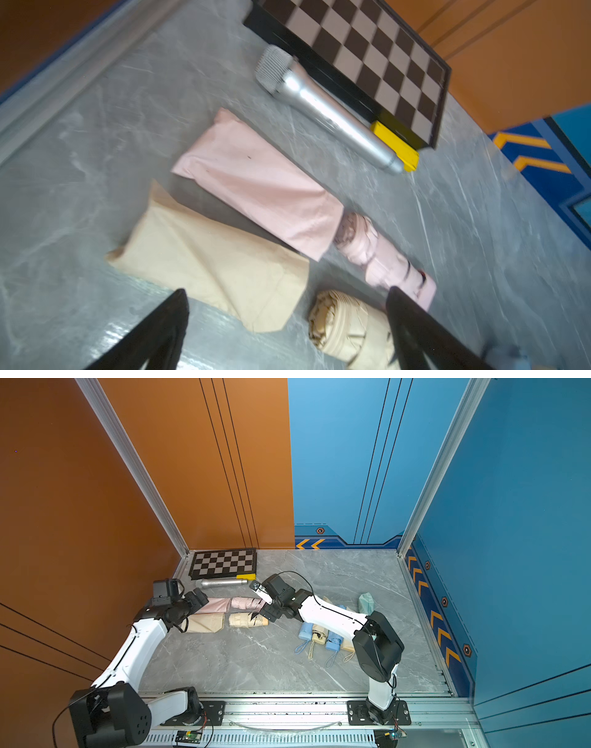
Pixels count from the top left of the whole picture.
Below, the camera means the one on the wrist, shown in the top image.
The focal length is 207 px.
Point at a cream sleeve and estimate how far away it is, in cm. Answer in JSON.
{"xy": [211, 256], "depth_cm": 18.2}
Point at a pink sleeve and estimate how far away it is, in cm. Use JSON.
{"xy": [255, 186], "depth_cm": 22.5}
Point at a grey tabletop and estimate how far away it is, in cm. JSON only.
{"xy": [80, 160], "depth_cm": 18.9}
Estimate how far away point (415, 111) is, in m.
0.31
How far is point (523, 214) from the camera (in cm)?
44.6
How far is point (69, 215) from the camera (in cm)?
18.1
